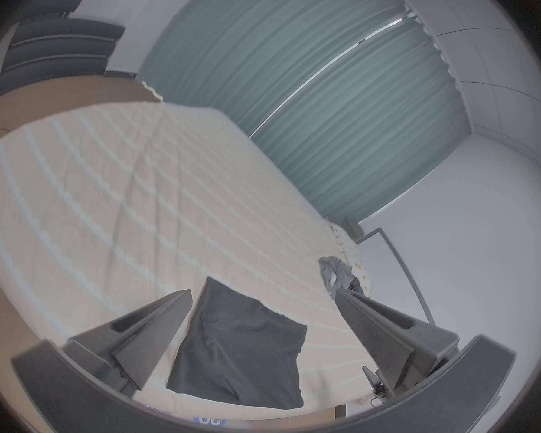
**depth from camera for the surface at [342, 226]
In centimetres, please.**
~202.6 cm

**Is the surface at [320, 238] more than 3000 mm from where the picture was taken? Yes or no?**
no

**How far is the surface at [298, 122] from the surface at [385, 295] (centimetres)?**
~178.4 cm

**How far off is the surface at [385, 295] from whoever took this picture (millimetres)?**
~1115 mm

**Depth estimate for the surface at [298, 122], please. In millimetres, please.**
~1390 mm

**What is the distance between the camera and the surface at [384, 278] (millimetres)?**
~1221 mm

